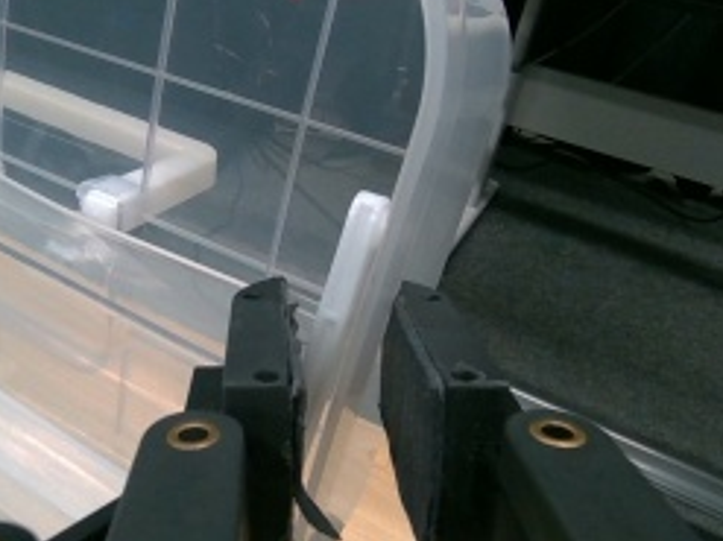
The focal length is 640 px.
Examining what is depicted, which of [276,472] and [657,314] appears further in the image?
[657,314]

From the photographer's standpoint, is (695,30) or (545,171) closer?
(695,30)

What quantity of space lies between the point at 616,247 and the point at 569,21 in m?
0.53

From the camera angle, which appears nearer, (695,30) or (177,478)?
(177,478)

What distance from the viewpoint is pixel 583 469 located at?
68 millimetres

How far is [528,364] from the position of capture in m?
1.28

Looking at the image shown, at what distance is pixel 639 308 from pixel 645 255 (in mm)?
199

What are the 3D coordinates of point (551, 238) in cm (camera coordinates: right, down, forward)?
(45.0, -7.6, 159.9)

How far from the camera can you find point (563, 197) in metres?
1.74

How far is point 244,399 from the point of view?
0.08 metres

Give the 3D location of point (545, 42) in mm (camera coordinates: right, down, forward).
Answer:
(398, -500, 1465)

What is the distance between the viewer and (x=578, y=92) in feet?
4.58

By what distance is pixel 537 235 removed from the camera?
5.246ft

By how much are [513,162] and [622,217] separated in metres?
0.32

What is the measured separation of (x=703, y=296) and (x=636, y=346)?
26.9 cm

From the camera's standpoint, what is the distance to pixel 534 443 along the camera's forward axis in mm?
73

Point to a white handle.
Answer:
(45, 103)

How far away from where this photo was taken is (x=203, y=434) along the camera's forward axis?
0.235 feet
